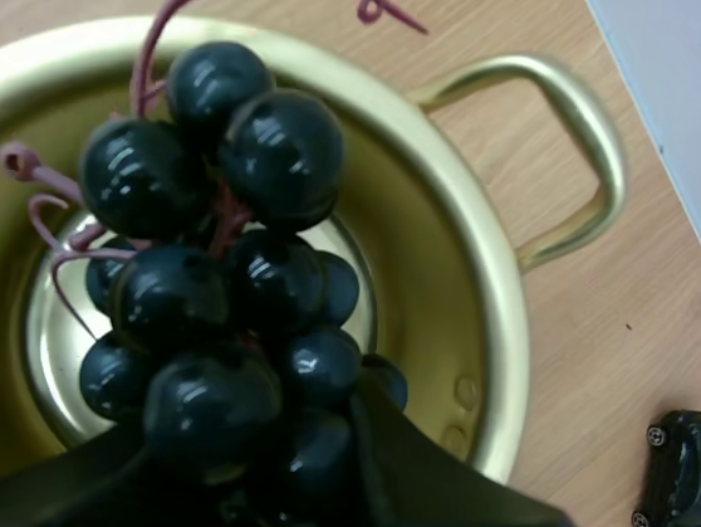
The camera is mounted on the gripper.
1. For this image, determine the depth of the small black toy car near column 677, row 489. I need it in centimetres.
21.7
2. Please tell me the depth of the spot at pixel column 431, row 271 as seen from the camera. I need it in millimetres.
145
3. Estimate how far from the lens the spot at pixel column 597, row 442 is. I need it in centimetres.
22.6
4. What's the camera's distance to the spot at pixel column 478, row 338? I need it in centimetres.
13.1
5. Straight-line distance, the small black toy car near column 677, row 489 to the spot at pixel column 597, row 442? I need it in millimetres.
36
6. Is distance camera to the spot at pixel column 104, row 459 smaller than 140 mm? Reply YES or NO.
YES
